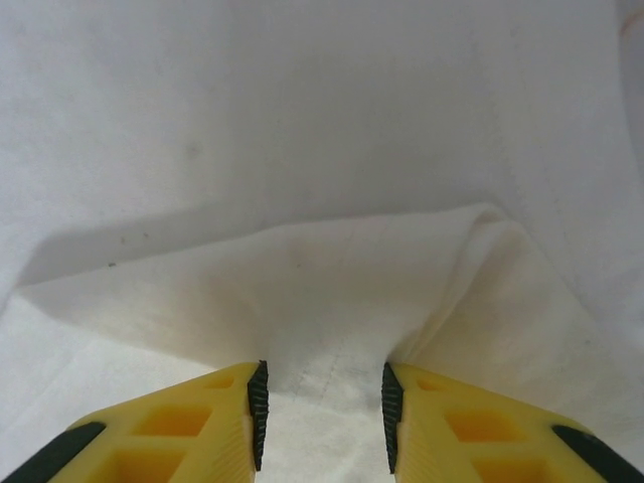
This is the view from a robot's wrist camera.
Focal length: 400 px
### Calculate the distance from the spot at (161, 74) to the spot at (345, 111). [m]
about 0.041m

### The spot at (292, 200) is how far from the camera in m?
about 0.089m

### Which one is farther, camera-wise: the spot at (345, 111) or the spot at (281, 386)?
the spot at (281, 386)

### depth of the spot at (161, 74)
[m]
about 0.085m

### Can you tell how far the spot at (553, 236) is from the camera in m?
about 0.078m

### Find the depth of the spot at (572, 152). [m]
about 0.074m

